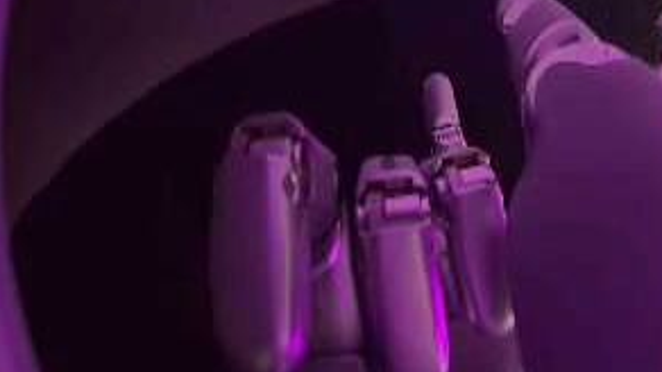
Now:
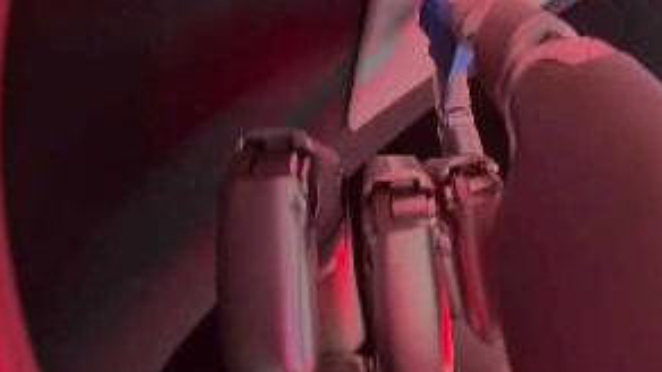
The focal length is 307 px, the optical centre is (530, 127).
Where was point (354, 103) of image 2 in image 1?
out of view
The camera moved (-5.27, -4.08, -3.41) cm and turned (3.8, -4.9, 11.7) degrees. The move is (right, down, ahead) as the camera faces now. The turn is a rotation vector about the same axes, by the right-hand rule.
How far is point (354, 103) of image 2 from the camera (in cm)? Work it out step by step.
In image 1: out of view, so can't triangulate
Estimated depth ≈ 15.1 cm
